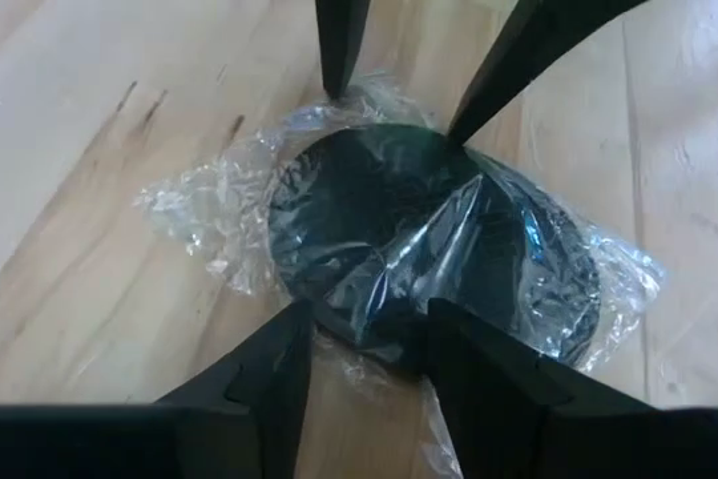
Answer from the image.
Where is the black disc located at (x=403, y=228) left-right relative to the gripper fingers, and how far (centimetres)? About 0.9cm right, I think.
In the wrist-mounted camera's picture, how far above or below the tool's aim does the black disc located at (x=403, y=228) appear (centimetres)? Jog 1.7cm up.
Along the approach axis only, how far from the fingertips to the black disc located at (x=403, y=228) (centimetres)? Something like 2.1cm.
